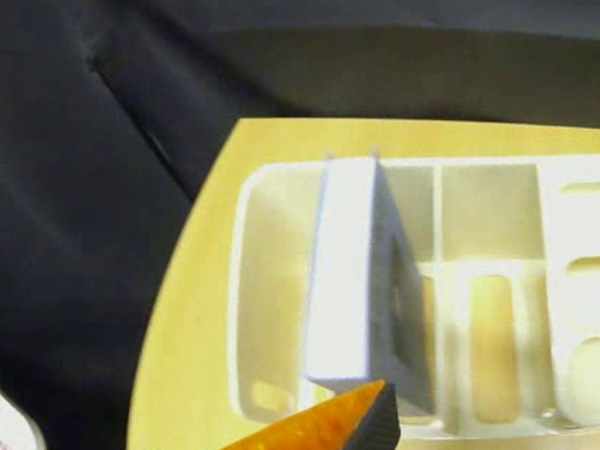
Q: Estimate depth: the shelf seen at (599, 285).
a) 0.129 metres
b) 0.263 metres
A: b) 0.263 metres
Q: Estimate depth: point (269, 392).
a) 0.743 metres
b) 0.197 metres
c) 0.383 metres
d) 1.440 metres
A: c) 0.383 metres
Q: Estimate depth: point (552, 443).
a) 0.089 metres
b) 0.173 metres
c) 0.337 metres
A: c) 0.337 metres
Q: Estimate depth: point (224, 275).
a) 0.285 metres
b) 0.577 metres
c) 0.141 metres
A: b) 0.577 metres
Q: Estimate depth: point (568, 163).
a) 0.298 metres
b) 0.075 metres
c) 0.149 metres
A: a) 0.298 metres
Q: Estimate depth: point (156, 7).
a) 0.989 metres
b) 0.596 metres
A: b) 0.596 metres
